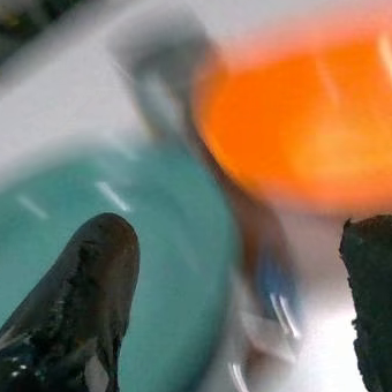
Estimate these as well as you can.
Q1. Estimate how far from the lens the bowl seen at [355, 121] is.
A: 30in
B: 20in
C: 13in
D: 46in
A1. C

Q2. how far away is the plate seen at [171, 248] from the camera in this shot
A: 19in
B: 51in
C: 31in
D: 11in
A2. D

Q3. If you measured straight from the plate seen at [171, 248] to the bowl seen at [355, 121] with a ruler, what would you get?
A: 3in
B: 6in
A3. B

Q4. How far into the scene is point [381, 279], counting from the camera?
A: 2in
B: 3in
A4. B

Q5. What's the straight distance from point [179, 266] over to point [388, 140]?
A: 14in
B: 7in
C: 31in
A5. B

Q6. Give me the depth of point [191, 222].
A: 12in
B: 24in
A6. A

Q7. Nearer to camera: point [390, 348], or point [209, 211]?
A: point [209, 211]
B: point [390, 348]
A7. B

